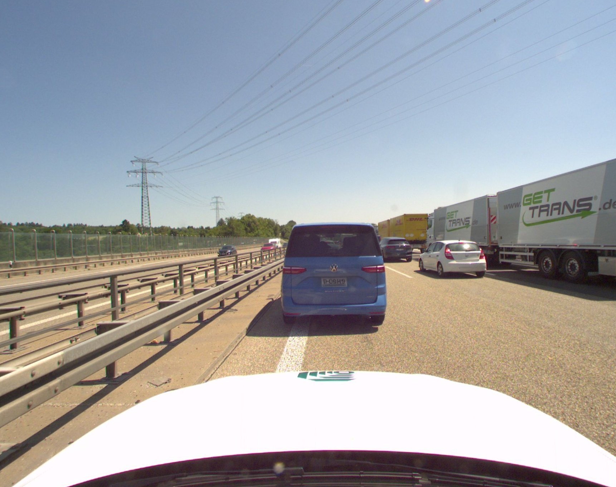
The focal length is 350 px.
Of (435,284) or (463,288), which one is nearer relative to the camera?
(463,288)

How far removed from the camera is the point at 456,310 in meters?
7.28

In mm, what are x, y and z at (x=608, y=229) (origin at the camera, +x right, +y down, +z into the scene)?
(8549, -390, 9527)

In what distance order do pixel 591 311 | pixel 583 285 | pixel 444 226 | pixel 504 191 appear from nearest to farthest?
pixel 591 311 < pixel 583 285 < pixel 504 191 < pixel 444 226

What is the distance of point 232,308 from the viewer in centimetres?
761

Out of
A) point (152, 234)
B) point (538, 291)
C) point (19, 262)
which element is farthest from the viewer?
point (152, 234)

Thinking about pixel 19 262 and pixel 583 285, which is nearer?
pixel 583 285

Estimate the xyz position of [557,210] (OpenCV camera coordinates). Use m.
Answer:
(8.65, -1.14, 11.65)

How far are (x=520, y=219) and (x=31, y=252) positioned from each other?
114 ft

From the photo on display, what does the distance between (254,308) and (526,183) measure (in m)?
11.9

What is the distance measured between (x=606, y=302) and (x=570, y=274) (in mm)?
4099

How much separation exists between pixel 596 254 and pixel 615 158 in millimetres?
3562

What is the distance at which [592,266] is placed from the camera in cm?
1039

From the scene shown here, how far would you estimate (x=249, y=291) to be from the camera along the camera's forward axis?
10.1m

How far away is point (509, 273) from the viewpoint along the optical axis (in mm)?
14485

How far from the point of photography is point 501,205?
15492 mm

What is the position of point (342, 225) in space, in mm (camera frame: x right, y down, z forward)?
(597, -302, 5806)

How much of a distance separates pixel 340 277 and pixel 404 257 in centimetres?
1798

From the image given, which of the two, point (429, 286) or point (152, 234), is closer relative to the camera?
point (429, 286)

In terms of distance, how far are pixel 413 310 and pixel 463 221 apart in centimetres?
1448

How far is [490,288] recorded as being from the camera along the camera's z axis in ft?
34.1

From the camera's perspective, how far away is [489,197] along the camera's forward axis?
1662cm

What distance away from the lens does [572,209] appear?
435 inches
